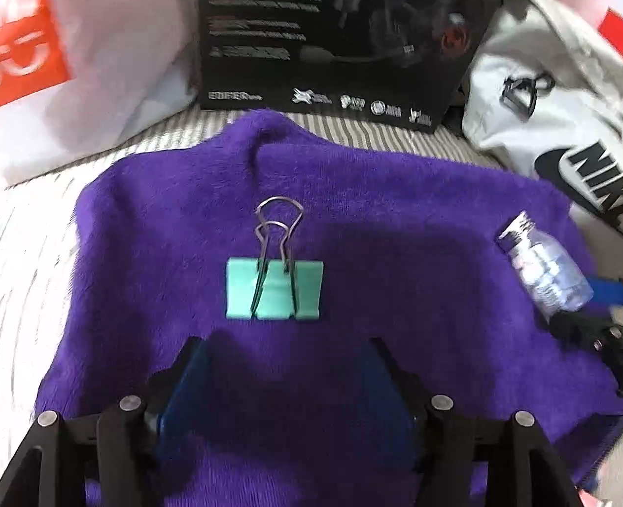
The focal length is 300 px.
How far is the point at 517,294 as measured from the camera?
170 mm

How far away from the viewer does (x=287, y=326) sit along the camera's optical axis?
134mm

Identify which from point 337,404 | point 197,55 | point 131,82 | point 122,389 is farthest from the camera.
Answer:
point 197,55

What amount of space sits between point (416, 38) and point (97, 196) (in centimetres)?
22.7

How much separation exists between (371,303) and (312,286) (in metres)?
0.036

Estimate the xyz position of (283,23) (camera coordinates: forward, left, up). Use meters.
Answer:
(0.158, 0.015, 0.153)

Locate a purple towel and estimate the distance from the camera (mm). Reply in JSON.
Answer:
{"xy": [389, 199], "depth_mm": 173}

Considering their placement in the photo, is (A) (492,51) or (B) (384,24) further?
(A) (492,51)

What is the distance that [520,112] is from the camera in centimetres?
19.4

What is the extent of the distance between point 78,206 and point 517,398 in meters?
0.266

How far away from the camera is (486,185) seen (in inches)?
7.11

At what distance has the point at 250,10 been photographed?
0.477 ft

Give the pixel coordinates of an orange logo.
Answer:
(14, 31)

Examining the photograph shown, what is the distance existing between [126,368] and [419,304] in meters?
0.144

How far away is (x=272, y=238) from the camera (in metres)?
0.153

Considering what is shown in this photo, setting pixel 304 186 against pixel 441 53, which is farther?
pixel 441 53

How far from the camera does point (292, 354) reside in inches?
5.02

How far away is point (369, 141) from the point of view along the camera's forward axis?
0.742ft

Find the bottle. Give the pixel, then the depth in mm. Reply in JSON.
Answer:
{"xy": [544, 268], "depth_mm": 157}

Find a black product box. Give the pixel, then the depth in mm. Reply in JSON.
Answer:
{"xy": [339, 16], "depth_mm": 156}

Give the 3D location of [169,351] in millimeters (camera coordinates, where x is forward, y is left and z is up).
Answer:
(117, 62, -43)

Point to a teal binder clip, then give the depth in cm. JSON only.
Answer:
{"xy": [274, 289], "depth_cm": 12.8}
